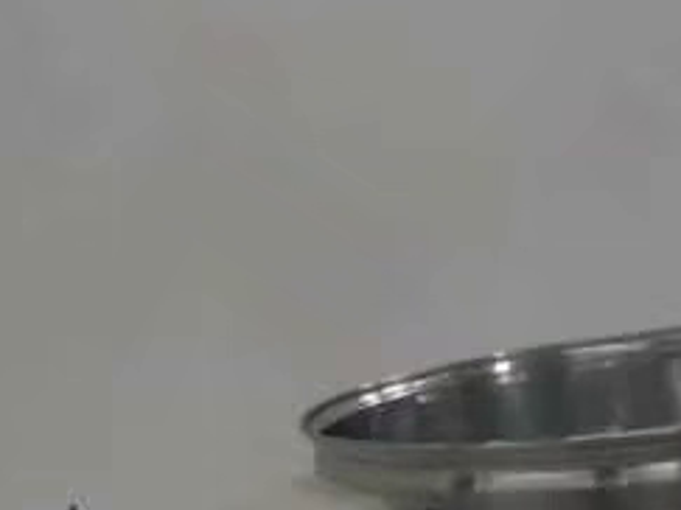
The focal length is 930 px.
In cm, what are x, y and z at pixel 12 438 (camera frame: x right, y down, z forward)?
(-24.9, 13.9, 66.9)

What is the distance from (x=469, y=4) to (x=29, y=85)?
36.9 centimetres

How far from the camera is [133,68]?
0.708 meters

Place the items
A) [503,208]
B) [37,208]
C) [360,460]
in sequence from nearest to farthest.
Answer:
[360,460] → [37,208] → [503,208]

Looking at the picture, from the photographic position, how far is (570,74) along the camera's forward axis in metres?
0.840

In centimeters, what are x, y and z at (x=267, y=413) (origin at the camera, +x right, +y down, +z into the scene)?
(-6.0, 12.7, 73.7)

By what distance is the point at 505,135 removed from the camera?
816mm

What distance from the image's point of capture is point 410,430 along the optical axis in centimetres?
52.2

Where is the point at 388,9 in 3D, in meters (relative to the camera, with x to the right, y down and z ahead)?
(0.035, -0.198, 0.783)

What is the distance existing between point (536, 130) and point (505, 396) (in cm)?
33.1

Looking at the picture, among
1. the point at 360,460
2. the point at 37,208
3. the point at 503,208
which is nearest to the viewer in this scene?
the point at 360,460

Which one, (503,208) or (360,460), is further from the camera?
(503,208)

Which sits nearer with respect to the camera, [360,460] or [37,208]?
[360,460]

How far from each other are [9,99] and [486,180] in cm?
39.3

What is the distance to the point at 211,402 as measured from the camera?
0.721 m

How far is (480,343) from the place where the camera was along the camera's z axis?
800 millimetres

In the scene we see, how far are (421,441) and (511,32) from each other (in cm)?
42.5

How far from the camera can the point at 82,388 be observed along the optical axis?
27.08 inches

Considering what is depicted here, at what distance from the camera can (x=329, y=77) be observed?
2.505 feet

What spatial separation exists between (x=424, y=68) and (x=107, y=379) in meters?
0.362

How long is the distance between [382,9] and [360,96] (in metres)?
0.073

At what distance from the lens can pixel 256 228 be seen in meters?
0.738
